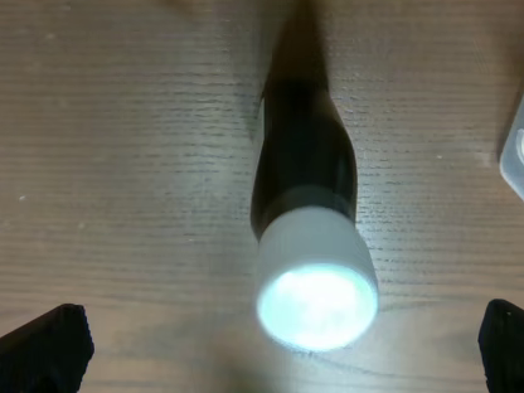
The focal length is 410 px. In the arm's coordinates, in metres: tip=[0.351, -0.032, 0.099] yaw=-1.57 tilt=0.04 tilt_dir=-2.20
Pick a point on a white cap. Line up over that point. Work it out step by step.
White cap: at (318, 290)
Going straight down, the gripper lands at: (271, 319)
Error right in the picture: about 0.010 m
Error up in the picture: about 0.009 m
Picture right, in the arm's axes = (cos(yaw), sin(yaw)) = (cos(-1.57), sin(-1.57)) = (0.001, -1.000)
Picture up, in the arm's axes = (-sin(yaw), cos(yaw)) = (1.000, 0.001)
Move = error right * picture right + error up * picture up = 0.010 * (0.001, -1.000) + 0.009 * (1.000, 0.001) = (0.009, -0.010) m
Target = tip + move = (0.351, -0.032) + (0.009, -0.010) = (0.360, -0.042) m
Length of the move = sqrt(0.009^2 + (-0.010)^2) = 0.013 m
Already lined up (within 0.02 m)? 0.013 < 0.02, so yes
